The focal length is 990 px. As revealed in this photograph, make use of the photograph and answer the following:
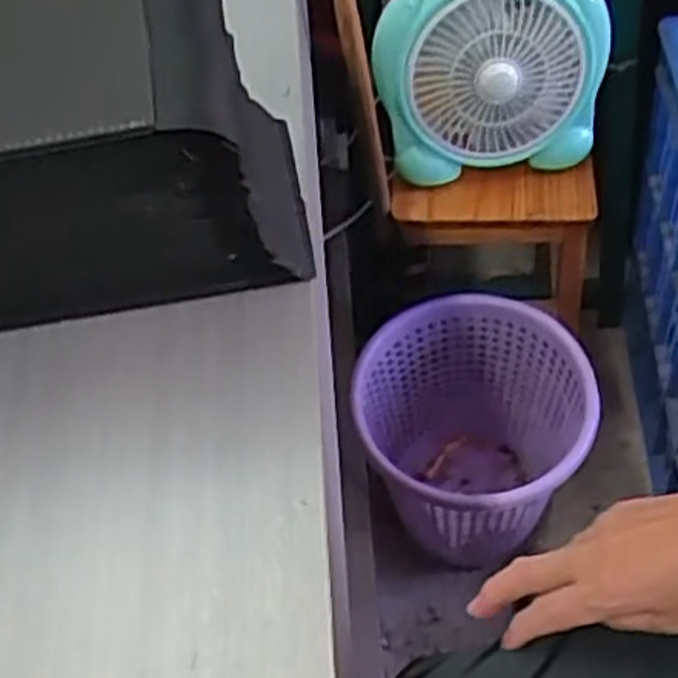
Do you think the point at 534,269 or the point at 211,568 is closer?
the point at 211,568

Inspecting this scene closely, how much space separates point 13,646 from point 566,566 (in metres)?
0.284

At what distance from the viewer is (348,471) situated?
104.6 cm

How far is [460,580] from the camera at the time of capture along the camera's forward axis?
1256 mm

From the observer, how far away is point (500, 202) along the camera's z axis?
1.077 meters

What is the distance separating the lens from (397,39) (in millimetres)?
971

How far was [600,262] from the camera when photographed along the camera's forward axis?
1.419 meters

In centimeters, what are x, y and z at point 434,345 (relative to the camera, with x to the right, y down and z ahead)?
(11.7, 0.8, 120.9)

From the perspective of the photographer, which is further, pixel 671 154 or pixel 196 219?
pixel 671 154

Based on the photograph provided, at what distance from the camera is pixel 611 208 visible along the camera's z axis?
135.8cm

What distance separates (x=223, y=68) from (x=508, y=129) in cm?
49.3

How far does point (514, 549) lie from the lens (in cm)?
126.7

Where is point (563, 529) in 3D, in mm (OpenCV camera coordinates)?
(294, 250, 1275)

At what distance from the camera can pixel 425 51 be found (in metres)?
0.999

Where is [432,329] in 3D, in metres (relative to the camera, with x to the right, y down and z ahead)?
(0.112, -0.011, 1.184)

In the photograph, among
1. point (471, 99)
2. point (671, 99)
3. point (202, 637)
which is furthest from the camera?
point (671, 99)

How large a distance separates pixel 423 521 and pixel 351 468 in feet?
0.748

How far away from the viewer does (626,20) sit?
1.105m

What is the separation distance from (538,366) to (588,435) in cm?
16.7

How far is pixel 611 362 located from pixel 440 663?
95.8cm

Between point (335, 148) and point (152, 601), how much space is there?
111.5 cm

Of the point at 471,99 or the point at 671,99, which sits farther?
the point at 671,99

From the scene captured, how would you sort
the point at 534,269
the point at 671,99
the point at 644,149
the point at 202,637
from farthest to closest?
the point at 534,269, the point at 644,149, the point at 671,99, the point at 202,637
